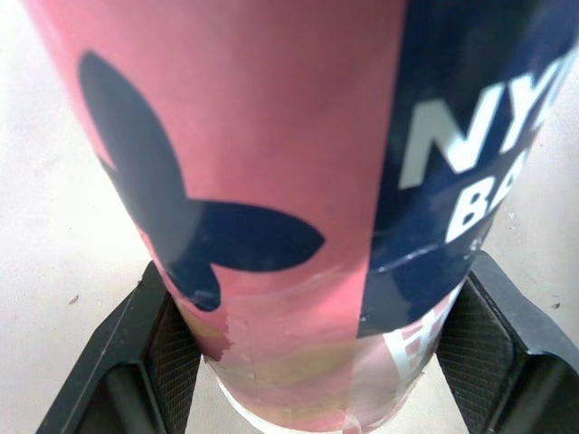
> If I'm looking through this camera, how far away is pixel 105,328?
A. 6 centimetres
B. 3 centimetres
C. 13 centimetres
A.
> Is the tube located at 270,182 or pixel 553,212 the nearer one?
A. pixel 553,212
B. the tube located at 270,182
B.
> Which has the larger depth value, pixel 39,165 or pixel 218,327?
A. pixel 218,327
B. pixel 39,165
B.
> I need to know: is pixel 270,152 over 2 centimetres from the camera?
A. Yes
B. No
A.
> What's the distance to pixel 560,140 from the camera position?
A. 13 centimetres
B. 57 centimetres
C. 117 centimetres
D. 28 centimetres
A.
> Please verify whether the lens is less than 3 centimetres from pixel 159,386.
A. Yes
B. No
B.
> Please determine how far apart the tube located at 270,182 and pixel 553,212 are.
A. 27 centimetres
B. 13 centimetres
B.
